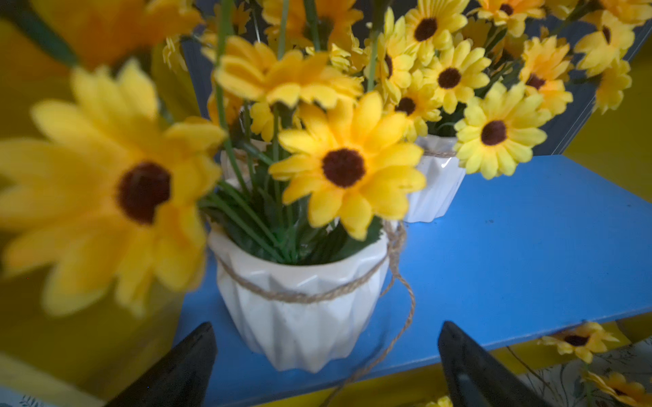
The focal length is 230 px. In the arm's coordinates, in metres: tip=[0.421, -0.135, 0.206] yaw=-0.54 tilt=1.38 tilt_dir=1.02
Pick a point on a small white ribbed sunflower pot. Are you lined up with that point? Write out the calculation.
Small white ribbed sunflower pot: at (431, 201)
Going straight down, the gripper lands at: (325, 337)
Gap right in the picture ≈ 0.094 m
Gap up in the picture ≈ 0.115 m
Picture right, in the arm's axes = (cos(yaw), sin(yaw)) = (cos(-0.54), sin(-0.54)) = (0.858, -0.514)
Picture up, in the arm's axes = (-sin(yaw), cos(yaw)) = (0.514, 0.858)
Move = gap right × picture right + gap up × picture up = 0.094 × (0.858, -0.514) + 0.115 × (0.514, 0.858) = (0.140, 0.050) m
Target = tip + move = (0.421, -0.135) + (0.140, 0.050) = (0.561, -0.085) m
Distance to move = √(0.140² + 0.050²) = 0.149 m
Lined up (within 0.02 m)? 0.149 ≥ 0.02, so no
